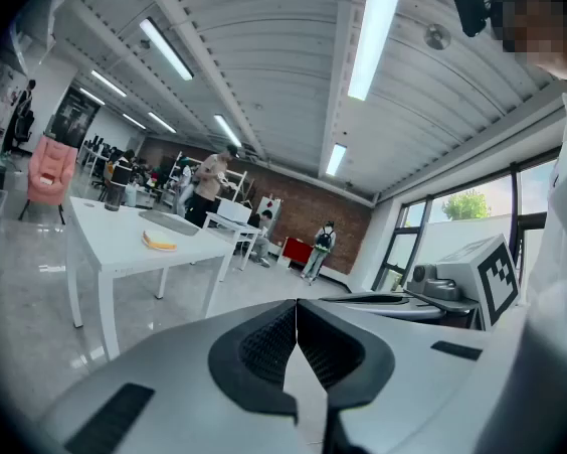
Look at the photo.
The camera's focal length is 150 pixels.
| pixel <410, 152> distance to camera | 1.9 meters |
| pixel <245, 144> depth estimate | 4.2 meters |
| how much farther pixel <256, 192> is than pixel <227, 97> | 2.5 meters |
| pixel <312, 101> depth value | 1.9 meters |
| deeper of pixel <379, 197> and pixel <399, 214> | Pixel <379, 197> |
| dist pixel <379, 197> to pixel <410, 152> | 2.0 meters |
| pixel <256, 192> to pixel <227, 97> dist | 2.8 meters |
